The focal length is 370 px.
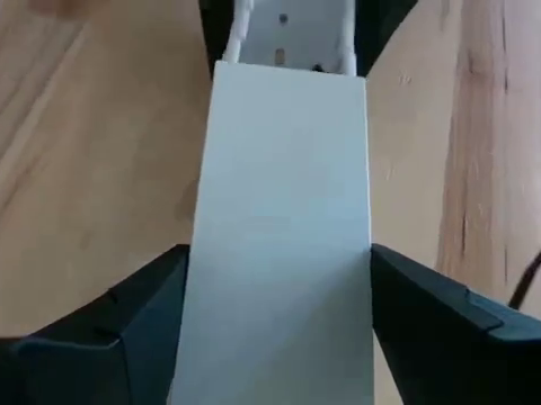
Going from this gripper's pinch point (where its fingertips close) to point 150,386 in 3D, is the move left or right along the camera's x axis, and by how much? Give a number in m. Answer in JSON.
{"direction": "left", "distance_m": 0.029}

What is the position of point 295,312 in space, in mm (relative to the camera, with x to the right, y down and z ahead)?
(6, 26, 86)

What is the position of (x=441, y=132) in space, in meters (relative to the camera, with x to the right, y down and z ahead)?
(0.080, -0.033, 0.172)

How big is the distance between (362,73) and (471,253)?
88mm

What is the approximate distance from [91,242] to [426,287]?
11.9 cm

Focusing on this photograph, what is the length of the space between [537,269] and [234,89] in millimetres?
145

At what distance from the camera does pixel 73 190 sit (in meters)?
0.144

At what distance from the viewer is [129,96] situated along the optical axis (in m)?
0.160

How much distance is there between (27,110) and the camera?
0.153m

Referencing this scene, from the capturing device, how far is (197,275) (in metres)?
0.087

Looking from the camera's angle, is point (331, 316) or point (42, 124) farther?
point (42, 124)

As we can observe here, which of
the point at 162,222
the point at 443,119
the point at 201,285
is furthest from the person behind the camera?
the point at 443,119

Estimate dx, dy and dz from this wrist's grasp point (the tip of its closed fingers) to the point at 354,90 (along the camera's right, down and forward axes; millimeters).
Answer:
(20, -52, 1)

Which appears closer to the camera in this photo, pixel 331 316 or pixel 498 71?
pixel 331 316

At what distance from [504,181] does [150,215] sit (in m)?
0.156

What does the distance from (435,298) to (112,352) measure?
0.193 ft

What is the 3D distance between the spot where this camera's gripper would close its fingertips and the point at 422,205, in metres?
0.079

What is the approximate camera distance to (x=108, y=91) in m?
0.160

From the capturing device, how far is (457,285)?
0.078 meters

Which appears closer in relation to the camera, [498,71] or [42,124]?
[42,124]

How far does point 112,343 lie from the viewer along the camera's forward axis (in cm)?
5.3

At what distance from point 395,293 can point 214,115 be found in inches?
2.62

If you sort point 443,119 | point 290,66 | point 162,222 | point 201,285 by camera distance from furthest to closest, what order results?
point 443,119
point 162,222
point 290,66
point 201,285

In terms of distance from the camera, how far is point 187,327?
3.25 inches

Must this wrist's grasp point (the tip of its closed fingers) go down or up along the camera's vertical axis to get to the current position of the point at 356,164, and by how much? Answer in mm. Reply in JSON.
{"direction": "up", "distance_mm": 28}

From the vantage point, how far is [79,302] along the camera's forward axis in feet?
0.428

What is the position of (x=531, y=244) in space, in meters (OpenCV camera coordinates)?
(0.112, 0.018, 0.159)
